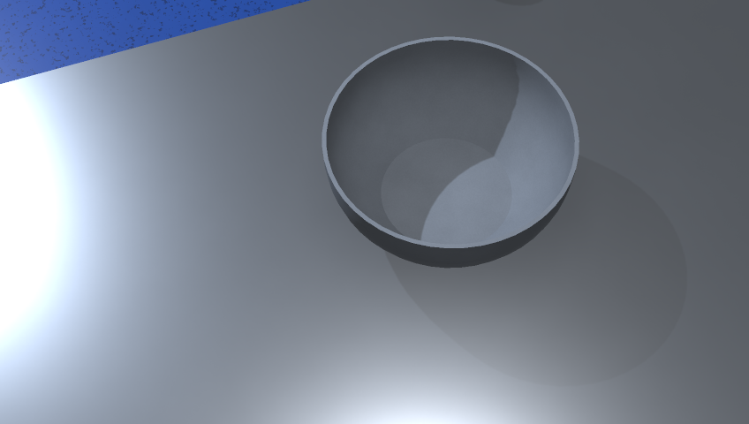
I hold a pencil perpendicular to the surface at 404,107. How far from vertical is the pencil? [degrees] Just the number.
51

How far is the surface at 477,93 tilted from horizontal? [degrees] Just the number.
57

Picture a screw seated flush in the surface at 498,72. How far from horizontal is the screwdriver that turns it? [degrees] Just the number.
12

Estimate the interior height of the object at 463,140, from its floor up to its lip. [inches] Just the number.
2.3

